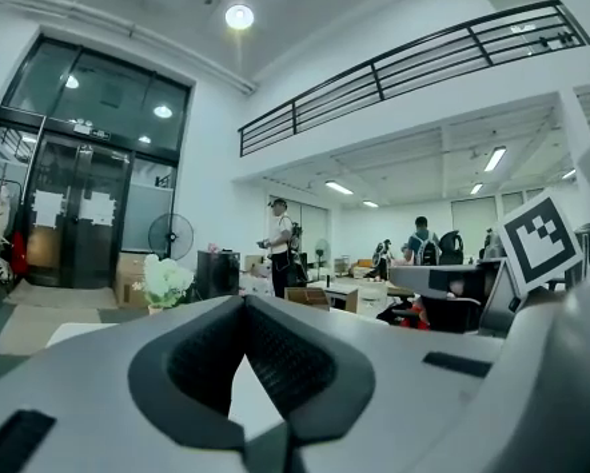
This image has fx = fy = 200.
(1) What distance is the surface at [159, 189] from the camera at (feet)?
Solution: The camera sees the surface at [159, 189] at a depth of 11.7 ft.
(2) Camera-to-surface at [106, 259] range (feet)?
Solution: The surface at [106, 259] lies at roughly 9.1 ft from the camera.
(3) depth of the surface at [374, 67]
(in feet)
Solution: The surface at [374, 67] sits 9.0 ft from the camera.
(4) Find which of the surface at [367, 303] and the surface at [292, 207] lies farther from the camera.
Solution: Between the surface at [367, 303] and the surface at [292, 207], the object deeper in the scene is the surface at [292, 207].
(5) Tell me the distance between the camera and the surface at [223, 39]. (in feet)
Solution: As far as I can tell, the surface at [223, 39] is 10.8 ft from the camera.
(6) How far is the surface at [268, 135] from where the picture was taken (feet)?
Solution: The distance from the camera to the surface at [268, 135] comes out to 14.0 ft.
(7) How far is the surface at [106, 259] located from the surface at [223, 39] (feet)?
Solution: From the surface at [106, 259] to the surface at [223, 39] it is 18.8 ft.
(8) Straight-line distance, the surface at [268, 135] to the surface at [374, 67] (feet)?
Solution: In the real scene, the surface at [268, 135] and the surface at [374, 67] are separated by 8.5 ft, point to point.
